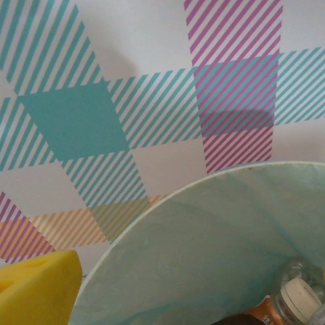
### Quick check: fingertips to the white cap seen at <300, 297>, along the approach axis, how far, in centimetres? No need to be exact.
8 centimetres.

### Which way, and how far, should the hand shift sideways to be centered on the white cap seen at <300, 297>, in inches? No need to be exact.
3 inches to the right.

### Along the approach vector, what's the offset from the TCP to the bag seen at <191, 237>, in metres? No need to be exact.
0.09 metres.

